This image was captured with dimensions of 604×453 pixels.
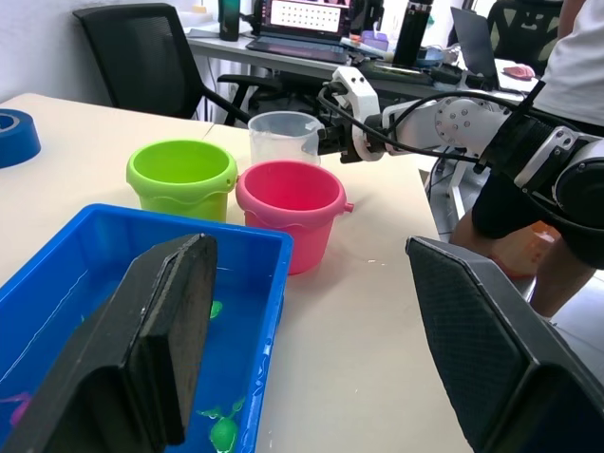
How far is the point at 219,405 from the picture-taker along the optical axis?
281 mm

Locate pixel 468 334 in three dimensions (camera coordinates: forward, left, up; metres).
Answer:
(0.069, -0.031, -0.020)

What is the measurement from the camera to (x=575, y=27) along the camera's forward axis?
78.4cm

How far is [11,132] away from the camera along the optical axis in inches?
21.54

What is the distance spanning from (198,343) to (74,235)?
0.307 m

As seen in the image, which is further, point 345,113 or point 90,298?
point 345,113

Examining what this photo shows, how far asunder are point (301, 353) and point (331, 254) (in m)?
0.152

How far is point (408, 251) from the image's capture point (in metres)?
0.099

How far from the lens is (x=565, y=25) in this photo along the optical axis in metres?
0.844

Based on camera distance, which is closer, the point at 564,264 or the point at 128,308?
the point at 128,308

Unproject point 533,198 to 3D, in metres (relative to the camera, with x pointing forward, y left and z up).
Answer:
(0.363, -0.226, 0.028)

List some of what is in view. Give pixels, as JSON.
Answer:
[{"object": "clear translucent plastic cup", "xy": [283, 137]}]

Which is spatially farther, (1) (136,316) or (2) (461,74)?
(2) (461,74)

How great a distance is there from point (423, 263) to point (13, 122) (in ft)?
2.368

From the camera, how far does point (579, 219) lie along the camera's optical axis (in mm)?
330

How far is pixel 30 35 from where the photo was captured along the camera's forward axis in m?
0.778

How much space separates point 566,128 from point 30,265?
18.55 inches

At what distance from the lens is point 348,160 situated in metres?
0.523
